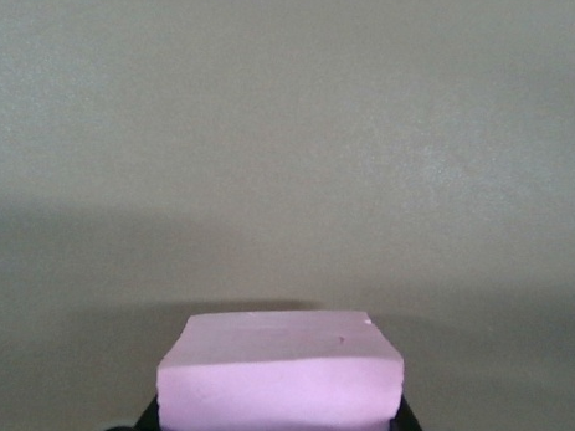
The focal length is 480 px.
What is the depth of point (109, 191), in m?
0.203
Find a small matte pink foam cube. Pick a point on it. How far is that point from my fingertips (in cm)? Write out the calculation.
Where the fingertips would meet: at (284, 409), depth ~ 16.4 cm
Small matte pink foam cube: at (278, 401), depth ~ 11.9 cm
Forward = object depth - fingertip depth = 11.9 - 16.4 = -4.5 cm
Right of the fingertips ~ 0.2 cm
Down from the fingertips ~ -1.9 cm
Total distance = sqrt(forward**2 + right**2 + down**2) = sqrt((-4.5)**2 + 0.2**2 + (-1.9)**2) = 4.9 cm
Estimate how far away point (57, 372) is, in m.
0.205
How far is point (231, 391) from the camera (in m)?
0.117
